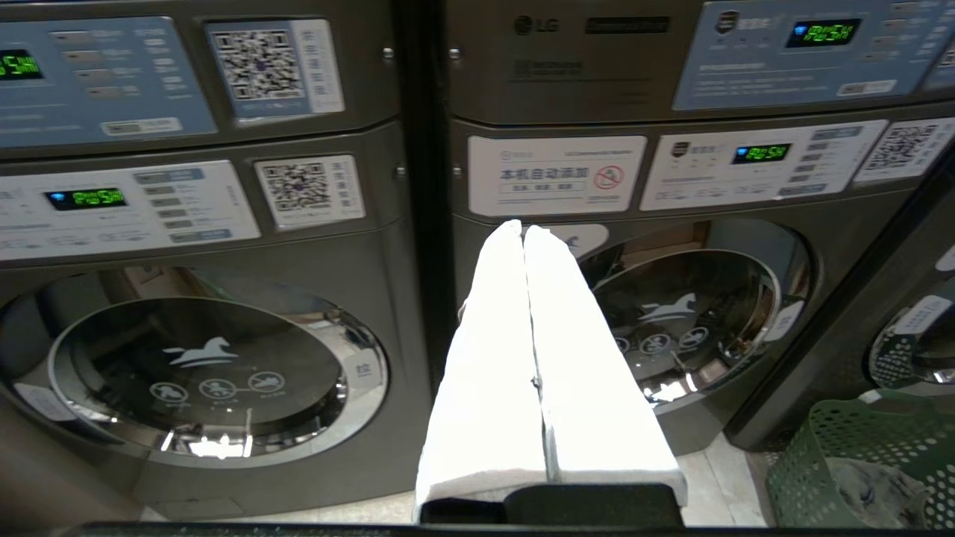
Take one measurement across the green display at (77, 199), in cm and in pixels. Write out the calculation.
Actual size: about 7.2 cm
Edge pixels: (50, 201), (124, 196)
Size in the image = sqrt((124 - 50)^2 + (201 - 196)^2) = 74 px
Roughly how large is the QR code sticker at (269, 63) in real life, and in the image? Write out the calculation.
Actual size: about 6.5 cm
Edge pixels: (222, 66), (298, 62)
Size in the image = sqrt((298 - 222)^2 + (66 - 62)^2) = 76 px
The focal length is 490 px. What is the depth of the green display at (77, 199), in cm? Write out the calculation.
Depth = focal length * actual size / size in the image = 490 * 7.2 / 74 = 47.7 cm
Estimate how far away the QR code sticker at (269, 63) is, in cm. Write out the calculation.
Depth = focal length * actual size / size in the image = 490 * 6.5 / 76 = 41.9 cm
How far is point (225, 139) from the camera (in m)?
0.48
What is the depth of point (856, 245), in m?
0.76
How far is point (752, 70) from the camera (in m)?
0.49
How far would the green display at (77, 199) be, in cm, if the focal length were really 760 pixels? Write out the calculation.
Depth = focal length * actual size / size in the image = 760 * 7.2 / 74 = 73.9 cm
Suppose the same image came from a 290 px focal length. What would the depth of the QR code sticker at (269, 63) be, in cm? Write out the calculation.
Depth = focal length * actual size / size in the image = 290 * 6.5 / 76 = 24.8 cm
